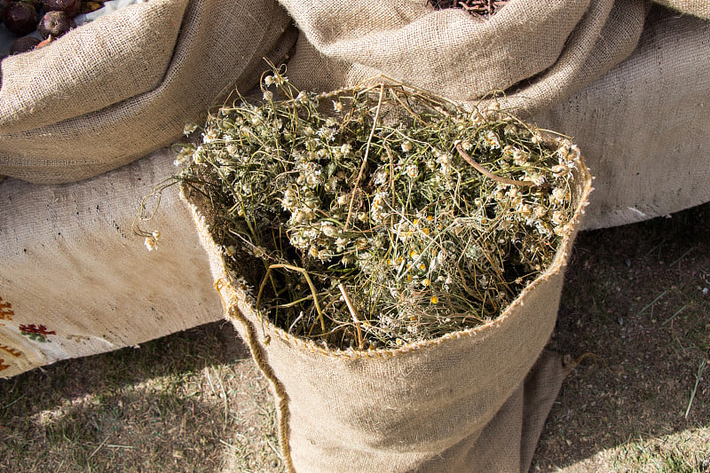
Operator: If I'm looking through this camera, how far away is the dried plant stem located at column 366, row 156? I need it in cm. No need to be exact. Use a full sentence.
Robot: In this image, the depth of the dried plant stem located at column 366, row 156 is roughly 88 cm.
